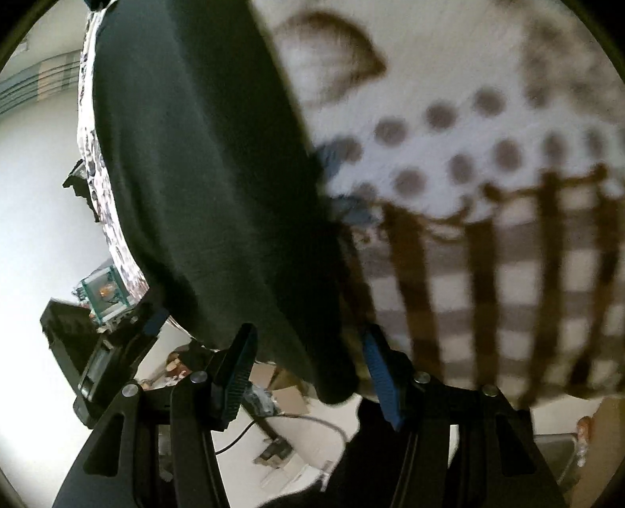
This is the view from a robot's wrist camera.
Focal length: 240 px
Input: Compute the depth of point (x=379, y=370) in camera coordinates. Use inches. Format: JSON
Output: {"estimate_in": 3.7}
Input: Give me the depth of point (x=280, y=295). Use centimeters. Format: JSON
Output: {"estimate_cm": 11.2}
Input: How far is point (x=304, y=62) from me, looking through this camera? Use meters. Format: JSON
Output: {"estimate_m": 0.079}
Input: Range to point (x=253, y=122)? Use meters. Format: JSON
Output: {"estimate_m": 0.087}
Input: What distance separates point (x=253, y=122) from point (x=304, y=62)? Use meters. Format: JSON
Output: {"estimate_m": 0.035}
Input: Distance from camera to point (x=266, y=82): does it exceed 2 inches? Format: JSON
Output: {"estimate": true}
